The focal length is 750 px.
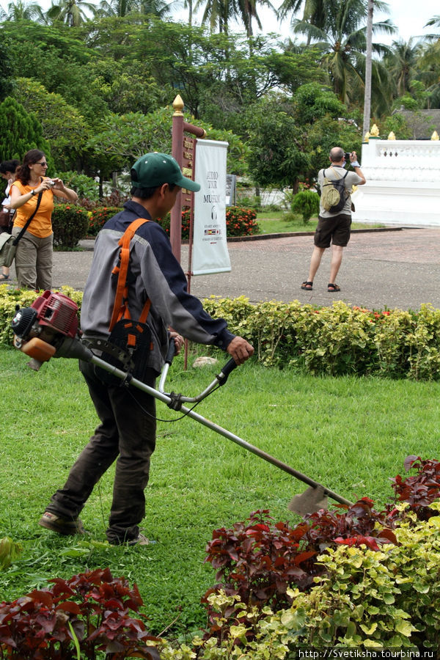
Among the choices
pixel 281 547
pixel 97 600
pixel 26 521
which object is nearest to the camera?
pixel 97 600

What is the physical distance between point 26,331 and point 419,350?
412 cm

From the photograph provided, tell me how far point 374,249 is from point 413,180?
1081 centimetres

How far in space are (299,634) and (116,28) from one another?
42.2 m

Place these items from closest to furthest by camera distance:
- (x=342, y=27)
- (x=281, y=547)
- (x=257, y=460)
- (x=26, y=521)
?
(x=281, y=547) → (x=26, y=521) → (x=257, y=460) → (x=342, y=27)

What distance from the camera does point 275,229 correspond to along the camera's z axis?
21.7m

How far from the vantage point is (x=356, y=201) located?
2747 cm

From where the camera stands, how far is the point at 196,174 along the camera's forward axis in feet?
20.2

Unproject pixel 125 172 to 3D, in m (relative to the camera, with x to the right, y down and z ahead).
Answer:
(-4.75, -7.93, 37.62)

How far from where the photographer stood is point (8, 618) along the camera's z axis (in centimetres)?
196

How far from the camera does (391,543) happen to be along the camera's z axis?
2.52 metres

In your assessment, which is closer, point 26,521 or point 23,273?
point 26,521

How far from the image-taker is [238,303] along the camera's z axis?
693 cm

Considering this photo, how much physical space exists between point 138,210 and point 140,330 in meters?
0.54

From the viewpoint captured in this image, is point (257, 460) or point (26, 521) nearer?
point (26, 521)

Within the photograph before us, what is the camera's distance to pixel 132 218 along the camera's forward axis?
10.6 feet

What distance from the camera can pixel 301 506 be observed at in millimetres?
3332

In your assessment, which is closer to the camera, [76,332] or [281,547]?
[281,547]

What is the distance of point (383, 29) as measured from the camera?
50.4 m

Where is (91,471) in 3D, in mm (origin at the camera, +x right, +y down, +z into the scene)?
(-598, 656, 3467)

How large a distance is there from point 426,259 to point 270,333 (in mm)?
8911

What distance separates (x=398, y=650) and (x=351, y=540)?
353 millimetres

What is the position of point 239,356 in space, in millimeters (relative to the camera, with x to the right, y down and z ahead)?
(79, 109, 3035)
